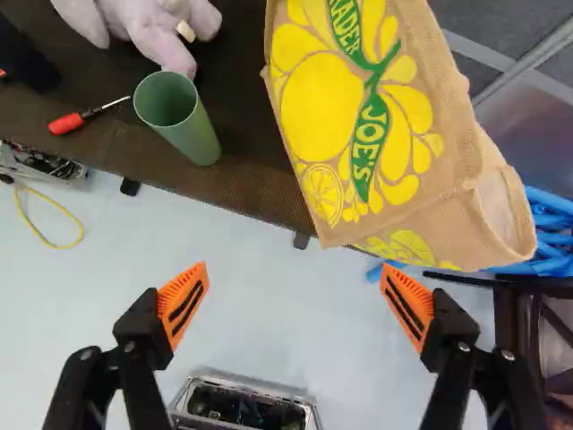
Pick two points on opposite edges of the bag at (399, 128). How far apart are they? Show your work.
Physical size ≈ 28.0 cm
Opposite edges: (293, 167), (470, 103)
Size in pixels = √((470 - 293)² + (167 - 103)²) = 188 px
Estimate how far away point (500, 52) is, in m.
0.55
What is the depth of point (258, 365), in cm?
98.0
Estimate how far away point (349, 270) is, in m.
1.08
